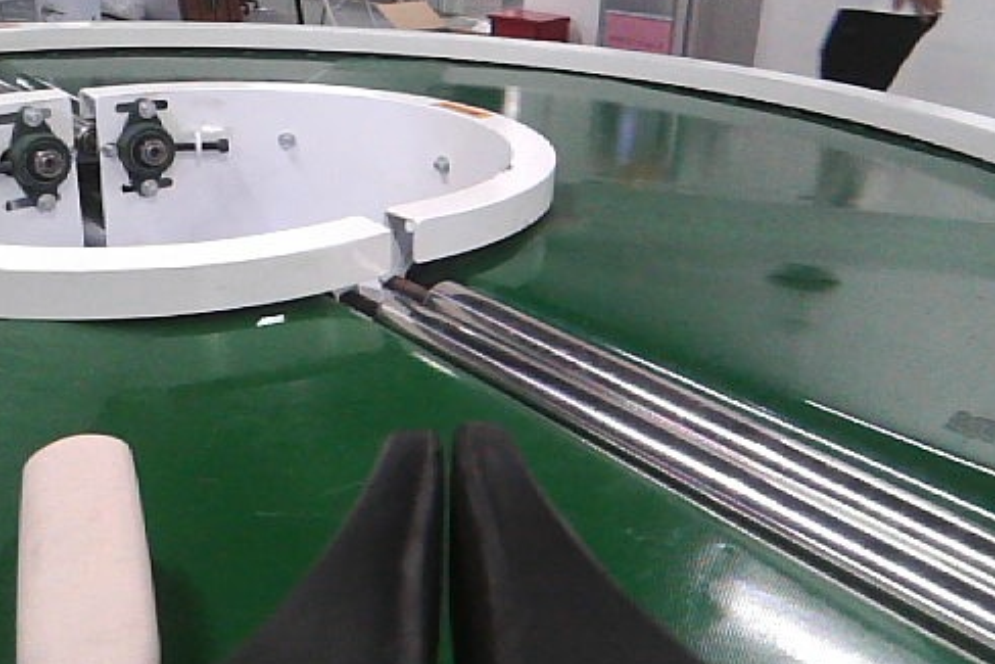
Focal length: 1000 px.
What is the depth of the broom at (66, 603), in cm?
29.2
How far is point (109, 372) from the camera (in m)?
0.54
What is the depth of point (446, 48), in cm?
162.5
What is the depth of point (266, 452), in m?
0.47
